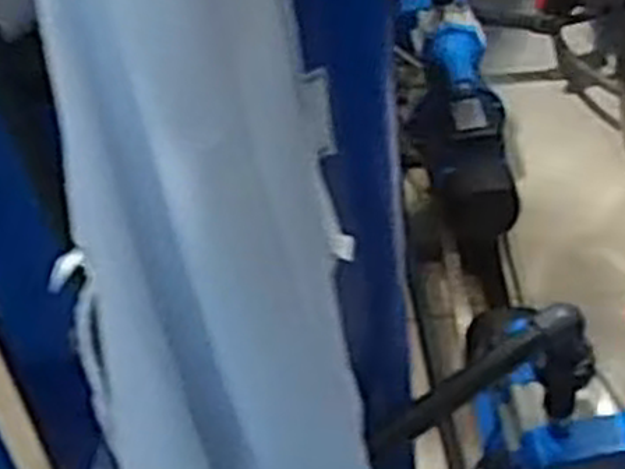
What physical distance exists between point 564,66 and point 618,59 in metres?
0.111

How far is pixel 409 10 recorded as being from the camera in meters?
1.814

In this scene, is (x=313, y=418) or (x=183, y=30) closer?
(x=183, y=30)

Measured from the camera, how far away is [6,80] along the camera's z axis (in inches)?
28.72

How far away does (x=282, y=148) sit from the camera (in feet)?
2.163

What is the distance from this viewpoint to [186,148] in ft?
1.976

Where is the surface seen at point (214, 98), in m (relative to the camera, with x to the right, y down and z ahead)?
(-0.051, -0.072, 0.586)

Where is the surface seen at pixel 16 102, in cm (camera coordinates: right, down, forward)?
(-19.2, -8.8, 74.8)

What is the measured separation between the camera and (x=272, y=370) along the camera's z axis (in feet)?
2.561

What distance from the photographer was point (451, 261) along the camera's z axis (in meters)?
1.810

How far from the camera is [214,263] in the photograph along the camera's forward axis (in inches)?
26.82

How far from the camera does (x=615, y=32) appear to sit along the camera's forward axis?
210.3cm

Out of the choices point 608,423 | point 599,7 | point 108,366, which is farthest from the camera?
point 599,7

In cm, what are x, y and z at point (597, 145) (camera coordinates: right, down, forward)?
(55.0, -16.9, 207.0)

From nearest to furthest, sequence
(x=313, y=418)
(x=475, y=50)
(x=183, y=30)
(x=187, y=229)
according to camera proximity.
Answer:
(x=183, y=30) → (x=187, y=229) → (x=313, y=418) → (x=475, y=50)

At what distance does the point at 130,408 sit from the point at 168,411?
25 mm

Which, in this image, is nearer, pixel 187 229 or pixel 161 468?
pixel 187 229

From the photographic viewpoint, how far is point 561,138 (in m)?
2.077

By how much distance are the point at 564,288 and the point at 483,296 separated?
17.2cm

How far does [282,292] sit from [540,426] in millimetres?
604

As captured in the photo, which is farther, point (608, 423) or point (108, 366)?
point (608, 423)

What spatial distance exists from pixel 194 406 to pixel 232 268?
0.120 meters

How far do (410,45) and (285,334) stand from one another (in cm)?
114.8
